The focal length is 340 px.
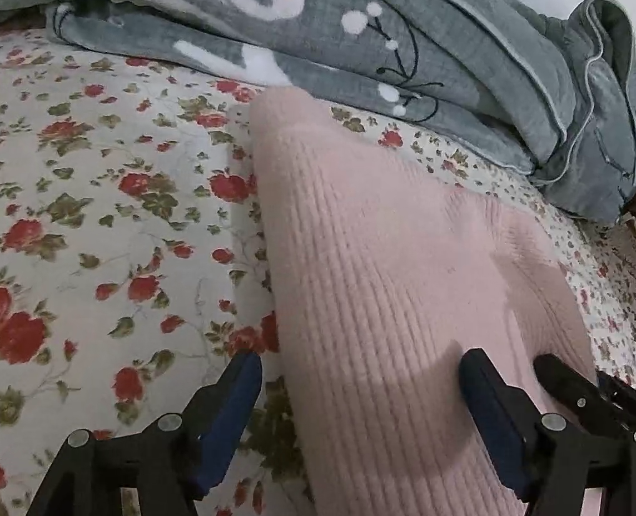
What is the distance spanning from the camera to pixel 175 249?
0.148 metres

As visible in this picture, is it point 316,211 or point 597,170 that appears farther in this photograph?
point 597,170

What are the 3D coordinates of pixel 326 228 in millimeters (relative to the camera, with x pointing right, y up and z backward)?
(3, 12, -134)

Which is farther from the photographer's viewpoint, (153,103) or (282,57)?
(282,57)

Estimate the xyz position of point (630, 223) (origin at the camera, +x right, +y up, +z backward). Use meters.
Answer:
(0.727, 0.090, -0.550)

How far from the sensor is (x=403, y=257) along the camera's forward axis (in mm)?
139

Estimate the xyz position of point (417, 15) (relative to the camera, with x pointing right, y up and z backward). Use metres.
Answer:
(0.077, 0.208, -0.229)

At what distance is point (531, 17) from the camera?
0.444 meters

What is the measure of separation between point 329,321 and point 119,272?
0.091 metres

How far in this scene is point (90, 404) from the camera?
0.313 ft

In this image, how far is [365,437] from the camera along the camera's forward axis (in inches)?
3.73

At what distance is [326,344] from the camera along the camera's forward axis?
11.3cm

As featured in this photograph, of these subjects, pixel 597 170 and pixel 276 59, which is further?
pixel 597 170

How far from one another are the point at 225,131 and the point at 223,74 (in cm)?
6.2

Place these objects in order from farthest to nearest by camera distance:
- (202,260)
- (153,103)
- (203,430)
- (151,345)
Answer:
(153,103)
(202,260)
(151,345)
(203,430)

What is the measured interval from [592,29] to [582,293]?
42.2 cm

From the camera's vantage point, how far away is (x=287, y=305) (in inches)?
5.10

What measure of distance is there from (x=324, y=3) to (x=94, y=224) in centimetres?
21.9

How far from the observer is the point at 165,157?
173 millimetres

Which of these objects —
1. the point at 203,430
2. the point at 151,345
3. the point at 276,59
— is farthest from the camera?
the point at 276,59

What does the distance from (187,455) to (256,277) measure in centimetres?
9.9

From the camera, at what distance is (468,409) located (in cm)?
10.0
